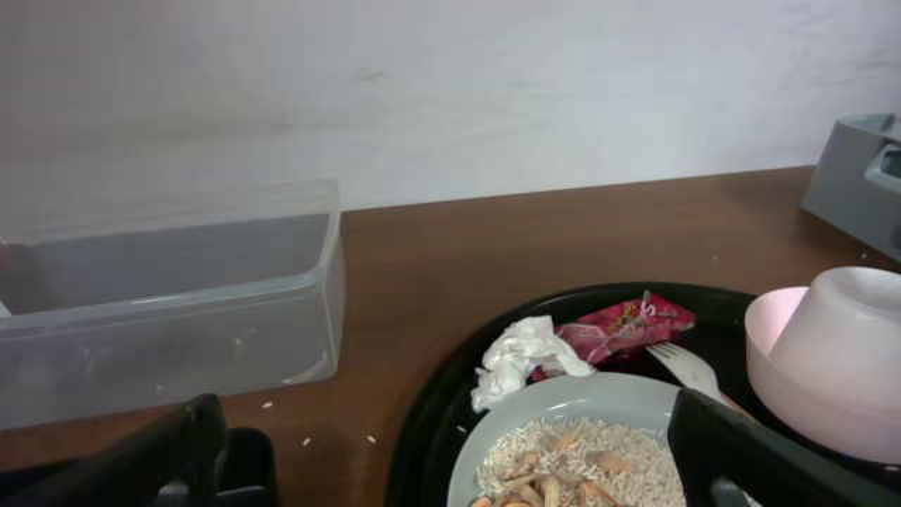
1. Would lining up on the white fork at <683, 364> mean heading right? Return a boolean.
true
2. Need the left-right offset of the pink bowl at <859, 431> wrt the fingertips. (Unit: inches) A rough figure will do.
It comes to 8 inches right.
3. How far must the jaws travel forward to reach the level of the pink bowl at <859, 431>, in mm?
Around 100 millimetres forward.
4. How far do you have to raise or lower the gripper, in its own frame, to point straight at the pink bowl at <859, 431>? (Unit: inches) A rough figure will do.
The gripper should go 4 inches down.
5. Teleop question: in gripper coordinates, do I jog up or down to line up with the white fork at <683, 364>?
The gripper should go down.
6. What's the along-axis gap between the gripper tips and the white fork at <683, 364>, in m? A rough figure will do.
0.17 metres more.
